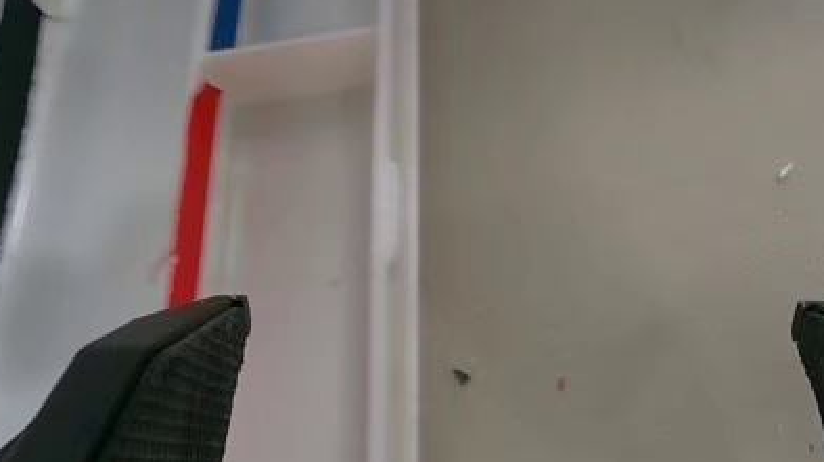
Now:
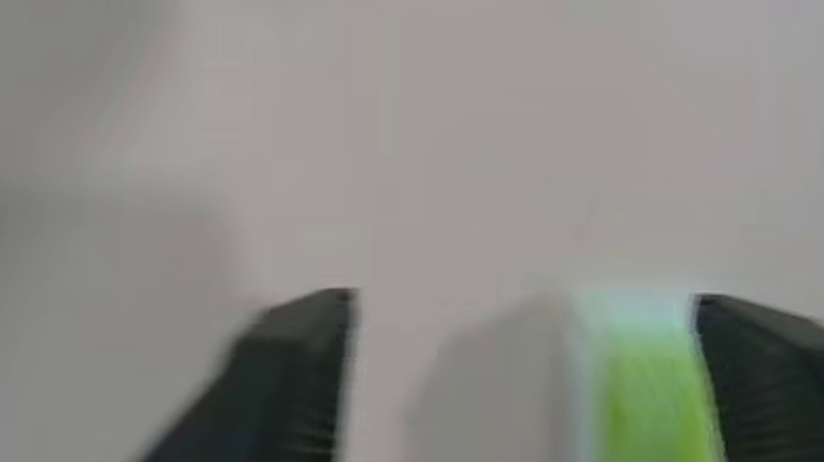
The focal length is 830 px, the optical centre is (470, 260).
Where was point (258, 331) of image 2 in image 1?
on the gripper
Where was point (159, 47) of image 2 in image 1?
out of view
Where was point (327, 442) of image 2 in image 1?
on the gripper
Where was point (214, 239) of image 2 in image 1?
out of view
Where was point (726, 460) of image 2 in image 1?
on the gripper
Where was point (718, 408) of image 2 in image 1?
on the gripper
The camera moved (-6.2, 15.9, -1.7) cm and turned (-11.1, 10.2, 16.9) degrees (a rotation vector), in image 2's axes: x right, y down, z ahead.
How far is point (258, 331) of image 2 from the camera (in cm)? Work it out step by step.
Same point in image 1: it moves with the camera, so can't triangulate
Estimated depth ≈ 8.3 cm
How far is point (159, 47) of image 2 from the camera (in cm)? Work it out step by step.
Same point in image 1: out of view, so can't triangulate
Estimated depth ≈ 14.6 cm
